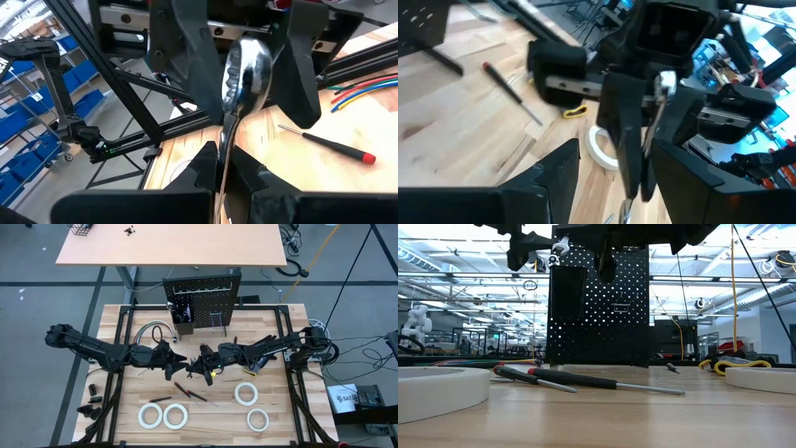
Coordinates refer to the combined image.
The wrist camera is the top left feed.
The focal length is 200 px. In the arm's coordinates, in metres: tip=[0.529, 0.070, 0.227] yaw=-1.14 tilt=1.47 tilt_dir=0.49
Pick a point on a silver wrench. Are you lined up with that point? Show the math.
Silver wrench: pixel (243, 65)
Spot straight below the gripper: (219, 147)
Offset right in the image ≈ 0.027 m
Offset up in the image ≈ -0.017 m (measured in the arm's xy plane; from this camera angle, the point appears above the landing spot)
Image right, in the arm's axes = (cos(yaw), sin(yaw)) = (cos(-1.14), sin(-1.14)) = (0.418, -0.909)
Image up, in the arm's axes = (-sin(yaw), cos(yaw)) = (0.909, 0.418)
Move = offset right × image right + offset up × image up = 0.027 × (0.418, -0.909) + (-0.017) × (0.909, 0.418) = (-0.004, -0.032) m
Goal = tip + move = (0.529, 0.070) + (-0.004, -0.032) = (0.525, 0.038) m
Length of the move = √((-0.004)² + (-0.032)²) = 0.032 m
Lined up (within 0.02 m)? 0.032 ≥ 0.02, so no
